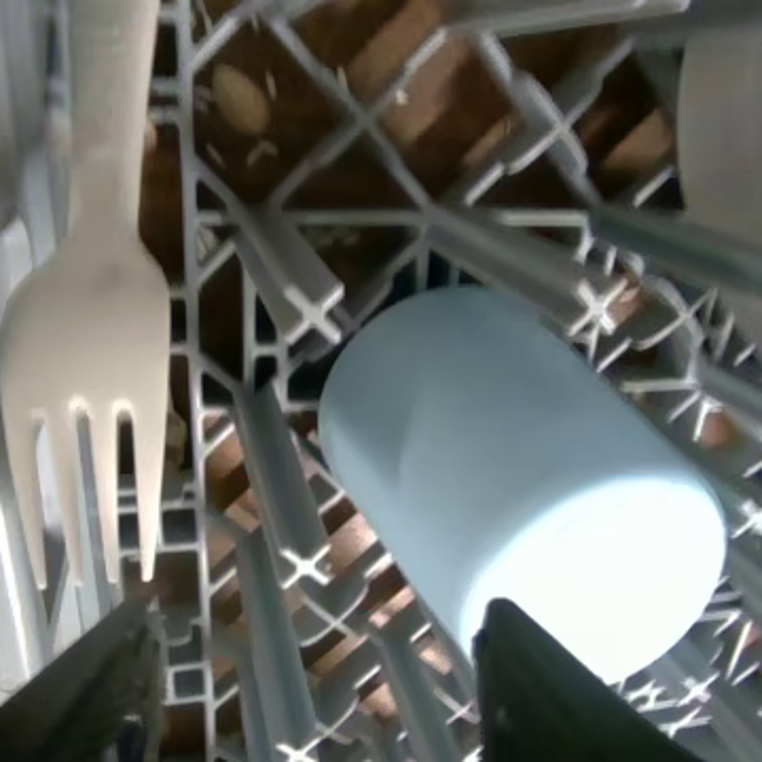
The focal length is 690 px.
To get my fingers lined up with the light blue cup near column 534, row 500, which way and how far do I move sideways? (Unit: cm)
Laterally, the light blue cup near column 534, row 500 lies away from the gripper tips by 4.0cm right.
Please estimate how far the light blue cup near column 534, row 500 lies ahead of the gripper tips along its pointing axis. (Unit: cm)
Looking down the gripper's axis, the fingertips are behind the light blue cup near column 534, row 500 by 3.2cm.
